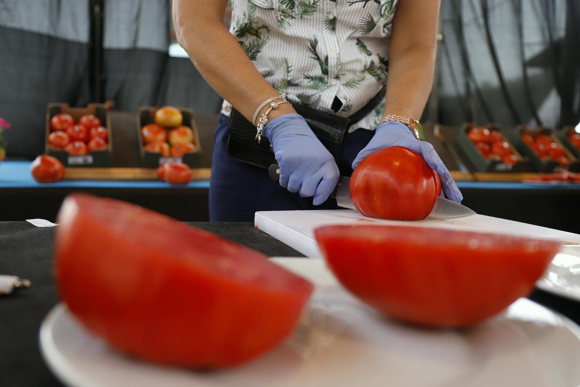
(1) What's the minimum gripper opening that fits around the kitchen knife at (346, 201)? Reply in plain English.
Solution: 0.04 m, roughly.
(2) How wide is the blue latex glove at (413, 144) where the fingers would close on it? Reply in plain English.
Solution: Around 0.10 m across.
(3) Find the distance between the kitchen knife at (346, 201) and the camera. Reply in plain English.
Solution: 1.20 m.
